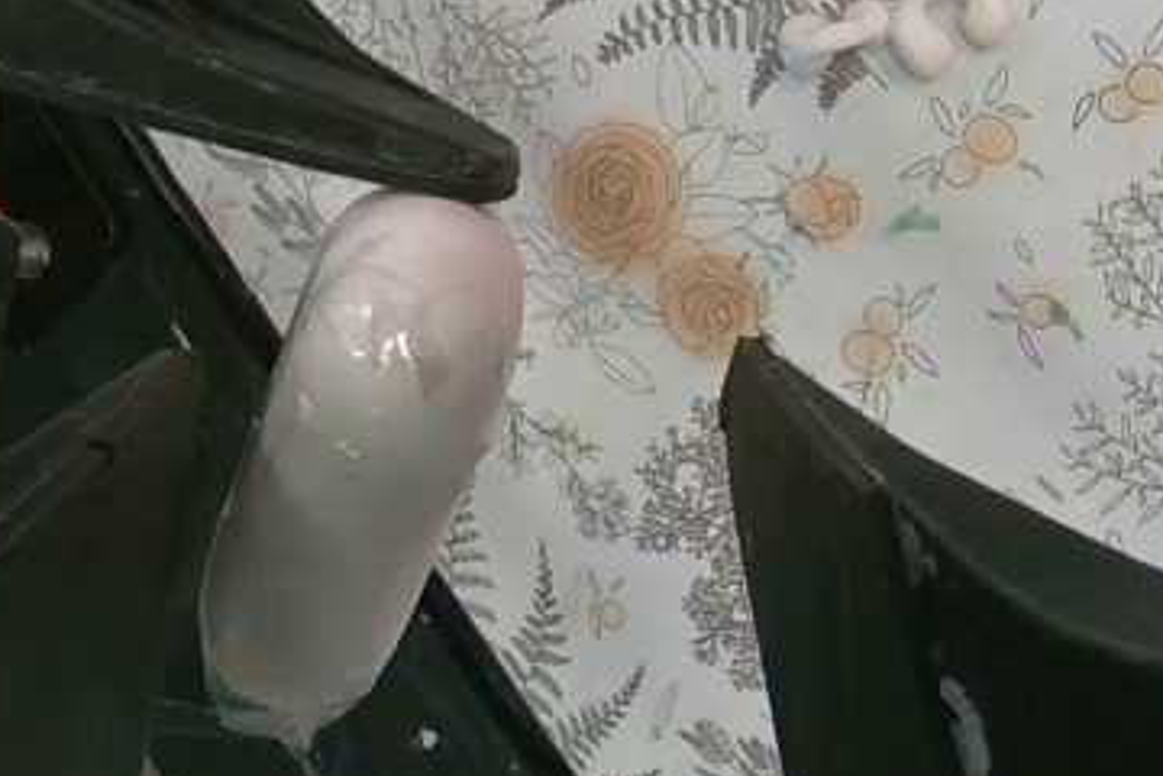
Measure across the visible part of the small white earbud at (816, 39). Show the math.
True span ≈ 2.8 cm
Edge pixels: (778, 59), (882, 7)
Span in pixels = sqrt((882 - 778)^2 + (59 - 7)^2) = 116 px
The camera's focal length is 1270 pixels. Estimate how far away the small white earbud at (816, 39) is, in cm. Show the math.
Depth = focal length * true span / span in pixels = 1270 * 2.8 / 116 = 30.7 cm
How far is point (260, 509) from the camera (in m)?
0.140
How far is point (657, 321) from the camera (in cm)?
34.8
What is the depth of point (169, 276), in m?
0.430
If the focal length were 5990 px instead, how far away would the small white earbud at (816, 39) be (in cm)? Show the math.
Depth = focal length * true span / span in pixels = 5990 * 2.8 / 116 = 144.6 cm
